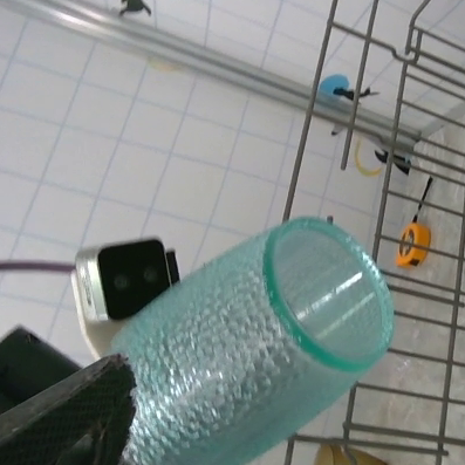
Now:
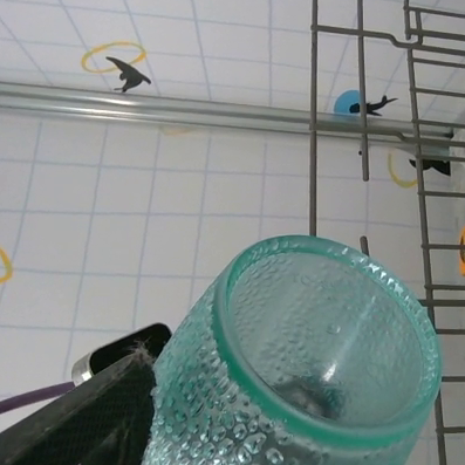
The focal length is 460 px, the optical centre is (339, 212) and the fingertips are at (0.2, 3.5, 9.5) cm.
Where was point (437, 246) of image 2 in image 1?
[386, 237]
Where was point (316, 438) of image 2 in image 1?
[313, 354]
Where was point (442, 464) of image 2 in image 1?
[349, 411]
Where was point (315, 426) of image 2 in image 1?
[315, 346]
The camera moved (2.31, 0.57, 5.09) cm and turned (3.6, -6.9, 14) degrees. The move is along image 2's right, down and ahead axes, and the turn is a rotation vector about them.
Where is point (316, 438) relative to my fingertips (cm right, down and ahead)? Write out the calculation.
In image 1: (313, 354)
Lens distortion: small
With the camera's turn undone = (313, 354) rotated by (-3.6, 6.9, -14) degrees = (408, 382)
Disparity in x = 408 - 316 = 92 px
Pixels from centre = 408 - 339 = 69 px
Depth = (focal length * move right - pixels from centre * move ahead) / disparity = (460 * 2.31 - 69 * 5.09) / 92 = (1062.6 - 351.21) / 92 = 711.39 / 92 = 7.7 cm
Right of the camera = (x - centre x) * depth / focal length = (316 - 339) * 7.7 / 460 = -0.4 cm
Down from the camera = (y - centre y) * depth / focal length = (438 - 212) * 7.7 / 460 = 3.8 cm
From the fingertips = (right, down, depth) - fingertips = (-0.4, 3.8, 7.7) - (0.2, 3.5, 9.5) = (-0.6, 0.3, -1.8) cm
Would the fingertips close on that exact spot? yes
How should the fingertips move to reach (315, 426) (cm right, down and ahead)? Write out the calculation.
In image 1: (315, 346)
Lens distortion: small
With the camera's turn undone = (315, 346) rotated by (-3.6, 6.9, -14) degrees = (408, 374)
Disparity in x = 408 - 315 = 93 px
Pixels from centre = 408 - 339 = 69 px
Depth = (focal length * move right - pixels from centre * move ahead) / disparity = (460 * 2.31 - 69 * 5.09) / 93 = (1062.6 - 351.21) / 93 = 711.39 / 93 = 7.6 cm
Right of the camera = (x - centre x) * depth / focal length = (315 - 339) * 7.6 / 460 = -0.4 cm
Down from the camera = (y - centre y) * depth / focal length = (426 - 212) * 7.6 / 460 = 3.5 cm
From the fingertips = (right, down, depth) - fingertips = (-0.4, 3.5, 7.6) - (0.2, 3.5, 9.5) = (-0.6, 0.0, -1.9) cm
Would the fingertips close on that exact spot? yes
